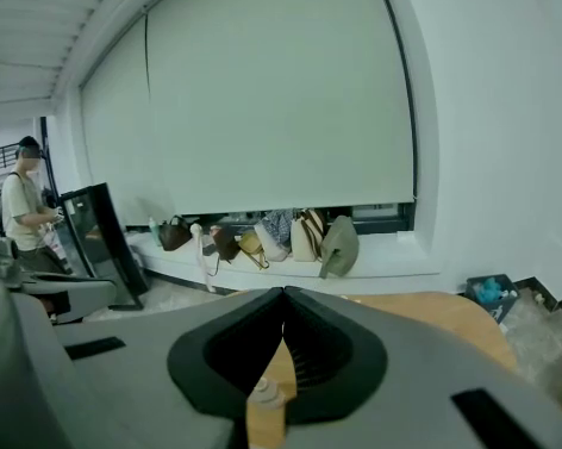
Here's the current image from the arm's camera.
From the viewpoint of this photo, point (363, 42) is 58.8 centimetres away.
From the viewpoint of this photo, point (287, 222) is 96.0 centimetres away.
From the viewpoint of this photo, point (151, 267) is 159.8 centimetres away.
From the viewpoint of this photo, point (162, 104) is 104.1 centimetres away.
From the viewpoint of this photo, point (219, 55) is 79.5 centimetres away.
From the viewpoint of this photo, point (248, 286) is 120.4 centimetres away.
